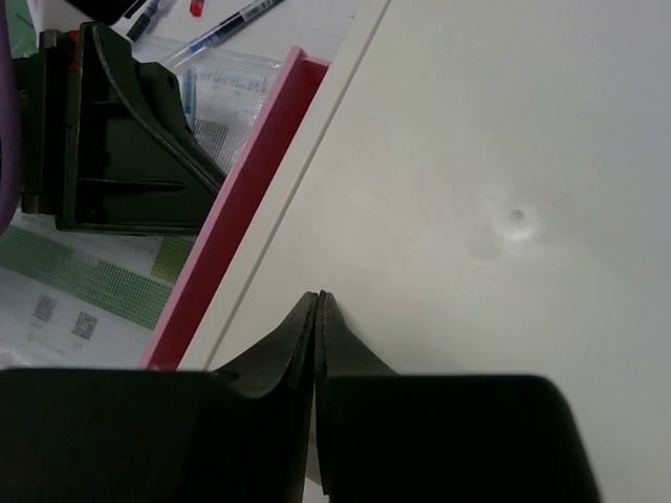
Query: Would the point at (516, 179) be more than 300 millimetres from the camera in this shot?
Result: Nope
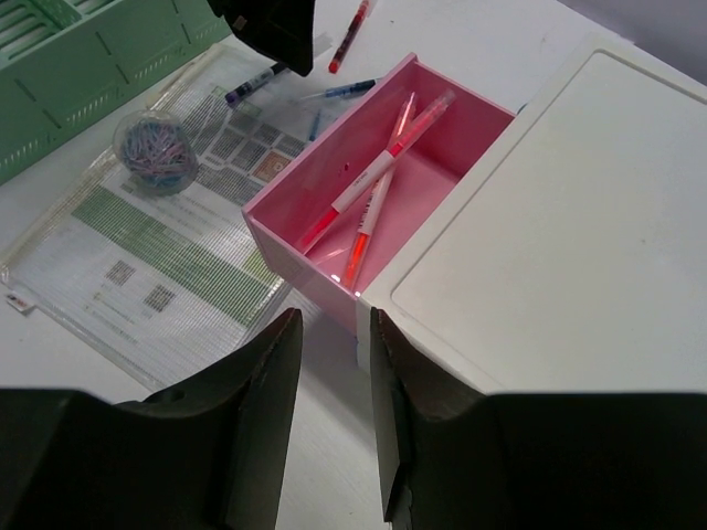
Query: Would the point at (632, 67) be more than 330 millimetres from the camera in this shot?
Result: Nope
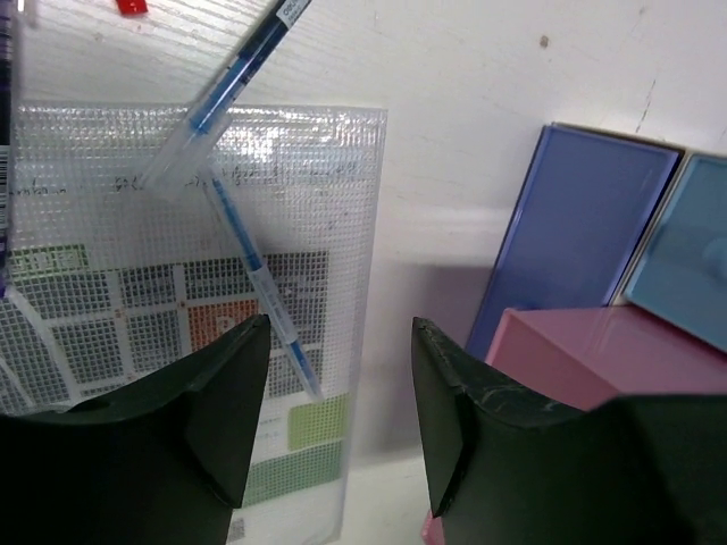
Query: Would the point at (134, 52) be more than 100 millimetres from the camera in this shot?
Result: Yep
